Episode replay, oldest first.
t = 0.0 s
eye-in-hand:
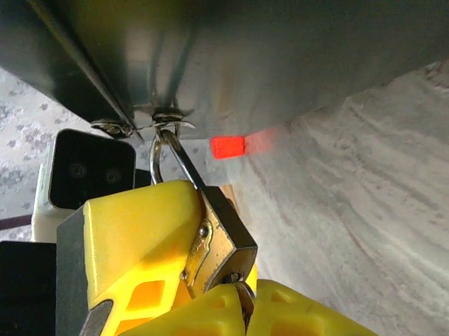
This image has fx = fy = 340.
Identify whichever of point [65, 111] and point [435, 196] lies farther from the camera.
point [65, 111]

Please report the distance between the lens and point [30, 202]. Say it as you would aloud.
sixty-five centimetres

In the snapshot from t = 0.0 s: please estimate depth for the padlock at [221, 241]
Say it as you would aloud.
nine centimetres

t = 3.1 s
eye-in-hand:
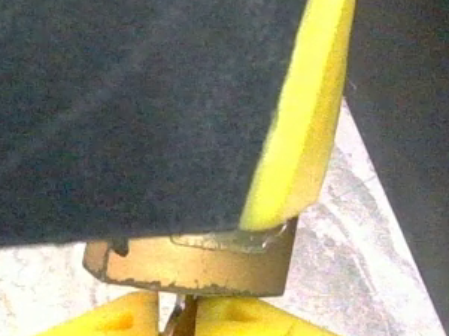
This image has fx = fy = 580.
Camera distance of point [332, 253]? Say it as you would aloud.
thirteen centimetres

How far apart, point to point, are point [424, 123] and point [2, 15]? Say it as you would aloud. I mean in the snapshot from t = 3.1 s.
nine centimetres

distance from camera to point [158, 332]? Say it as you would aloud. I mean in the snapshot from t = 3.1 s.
eight centimetres

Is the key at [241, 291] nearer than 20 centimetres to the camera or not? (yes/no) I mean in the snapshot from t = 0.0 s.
yes

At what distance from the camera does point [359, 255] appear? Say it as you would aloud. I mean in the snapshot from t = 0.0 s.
fifteen centimetres

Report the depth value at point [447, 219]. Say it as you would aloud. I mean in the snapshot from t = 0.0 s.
ten centimetres

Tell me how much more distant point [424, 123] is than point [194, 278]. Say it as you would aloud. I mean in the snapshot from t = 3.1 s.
three centimetres

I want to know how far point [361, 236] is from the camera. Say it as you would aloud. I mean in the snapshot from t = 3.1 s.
thirteen centimetres

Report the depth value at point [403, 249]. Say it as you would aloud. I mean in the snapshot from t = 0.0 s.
twelve centimetres

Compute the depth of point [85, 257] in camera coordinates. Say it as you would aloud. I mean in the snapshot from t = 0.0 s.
ten centimetres

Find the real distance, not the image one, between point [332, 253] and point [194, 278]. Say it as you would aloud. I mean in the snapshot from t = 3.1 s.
six centimetres

